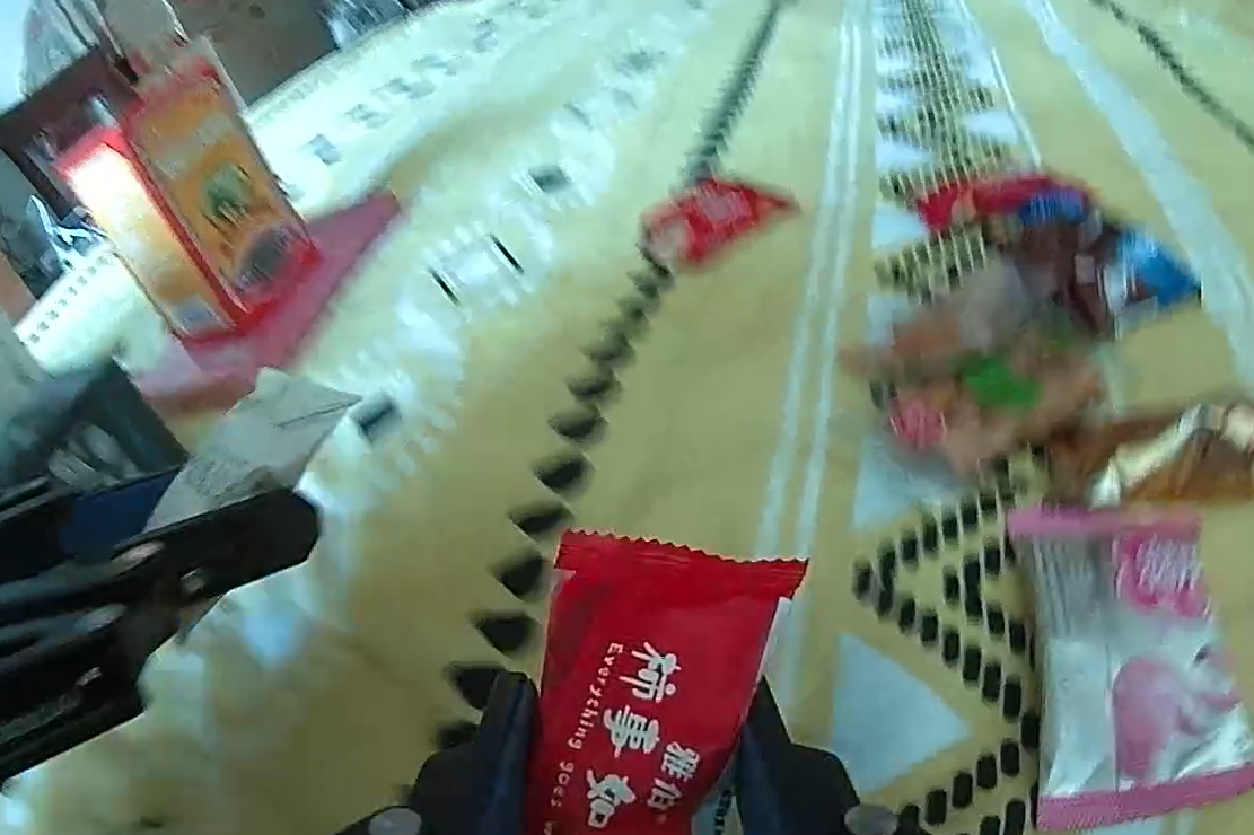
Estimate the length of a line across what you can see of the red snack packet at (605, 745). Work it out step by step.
Physical size ≈ 2.9 cm
Endpoints: (536, 728), (726, 775)
Size in pixels = sqrt((726 - 536)^2 + (775 - 728)^2) = 196 px
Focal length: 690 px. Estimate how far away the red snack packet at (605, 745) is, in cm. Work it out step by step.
Distance = focal length * physical size / size in pixels = 690 * 2.9 / 196 = 10.2 cm
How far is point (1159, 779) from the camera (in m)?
0.112
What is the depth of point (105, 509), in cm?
13.9
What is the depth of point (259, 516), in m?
0.132
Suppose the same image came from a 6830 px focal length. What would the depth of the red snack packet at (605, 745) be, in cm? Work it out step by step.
Distance = focal length * physical size / size in pixels = 6830 * 2.9 / 196 = 101.1 cm
